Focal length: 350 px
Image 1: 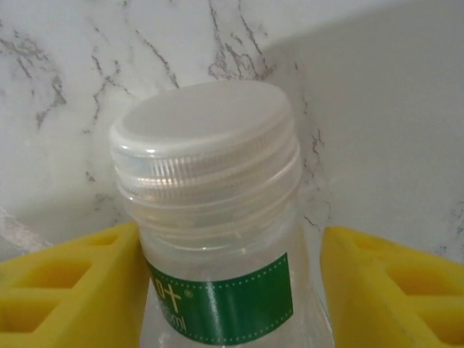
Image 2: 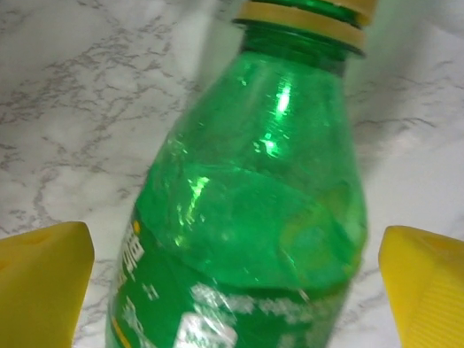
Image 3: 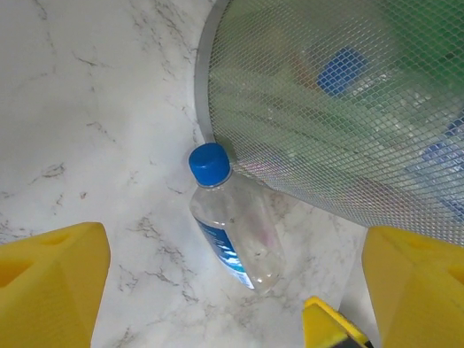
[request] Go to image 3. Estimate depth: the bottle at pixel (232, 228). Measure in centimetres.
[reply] About 27.8 cm.
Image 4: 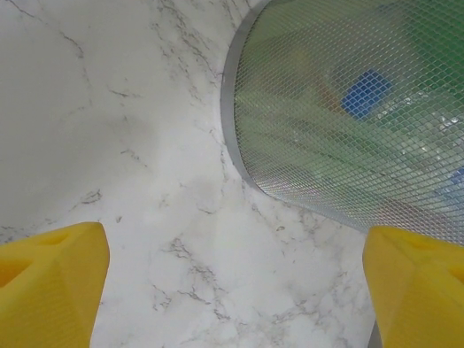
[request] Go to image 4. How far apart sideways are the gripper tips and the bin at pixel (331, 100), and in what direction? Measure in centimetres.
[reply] 5.9 cm to the right, roughly.
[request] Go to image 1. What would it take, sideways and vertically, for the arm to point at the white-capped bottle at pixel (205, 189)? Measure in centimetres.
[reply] Slide 0.7 cm to the left and 2.6 cm up.
